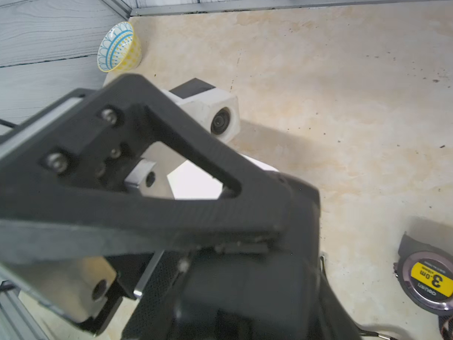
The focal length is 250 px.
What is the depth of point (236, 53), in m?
0.477
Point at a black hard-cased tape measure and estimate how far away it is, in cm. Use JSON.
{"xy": [436, 277], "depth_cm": 24.3}
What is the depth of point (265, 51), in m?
0.449
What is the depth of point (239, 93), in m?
0.450
